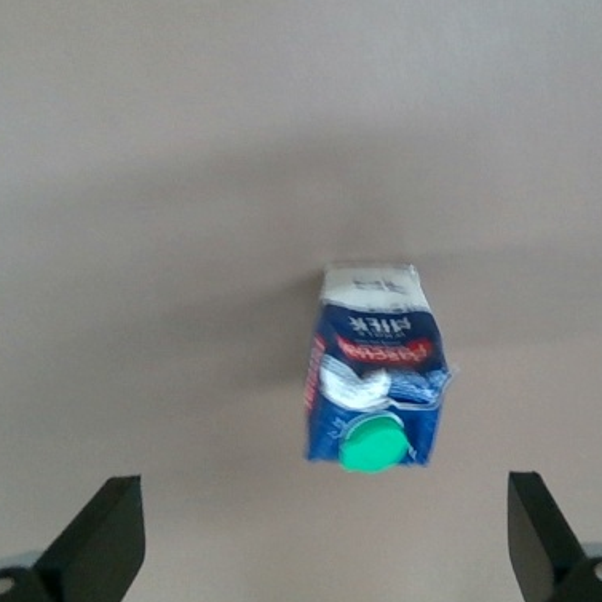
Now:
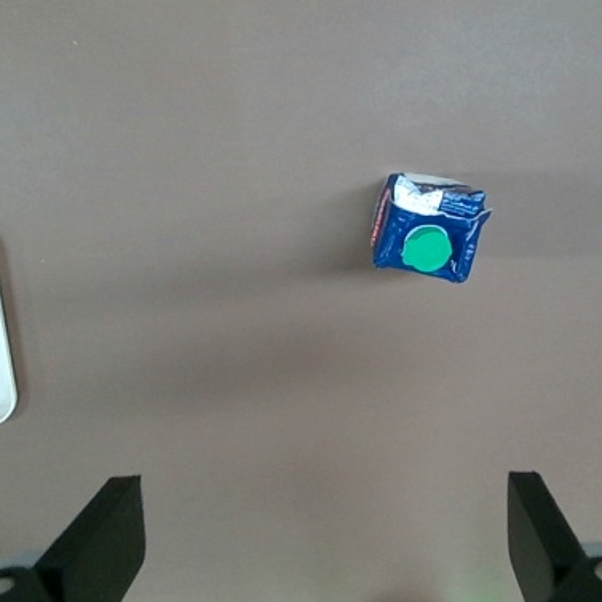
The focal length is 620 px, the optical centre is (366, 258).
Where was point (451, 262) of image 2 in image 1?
[408, 452]
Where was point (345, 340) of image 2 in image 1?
[298, 456]
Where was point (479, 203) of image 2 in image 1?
[439, 382]
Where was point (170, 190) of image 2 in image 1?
[62, 303]
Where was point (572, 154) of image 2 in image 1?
[555, 222]
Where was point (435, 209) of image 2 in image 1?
[381, 399]
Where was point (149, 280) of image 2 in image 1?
[53, 407]
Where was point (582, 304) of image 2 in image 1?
[574, 393]
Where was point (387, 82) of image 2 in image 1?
[318, 152]
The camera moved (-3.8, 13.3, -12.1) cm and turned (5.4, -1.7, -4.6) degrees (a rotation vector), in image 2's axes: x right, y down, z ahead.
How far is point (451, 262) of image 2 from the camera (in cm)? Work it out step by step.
In image 1: (408, 452)
Lens distortion: small
With the camera's turn undone = (408, 452) rotated by (-5.4, 1.7, 4.6) degrees = (410, 522)
Shift in y = 522 − 262 = 260 px
Pixels from centre = 522 − 258 = 264 px
Depth = (focal length × move down − pixels from centre × move ahead) / shift = (620 × 13.3 − 264 × (-12.1)) / 260 = (8246 − (-3194.4)) / 260 = 11440.4 / 260 = 44.0 cm
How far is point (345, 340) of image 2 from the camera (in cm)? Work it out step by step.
In image 1: (298, 456)
Lens distortion: small
With the camera's turn undone = (298, 456) rotated by (-5.4, 1.7, 4.6) degrees = (296, 516)
Shift in y = 516 − 340 = 176 px
Pixels from centre = 516 − 258 = 258 px
Depth = (focal length × move down − pixels from centre × move ahead) / shift = (620 × 13.3 − 258 × (-12.1)) / 176 = (8246 − (-3121.8)) / 176 = 11367.8 / 176 = 64.6 cm
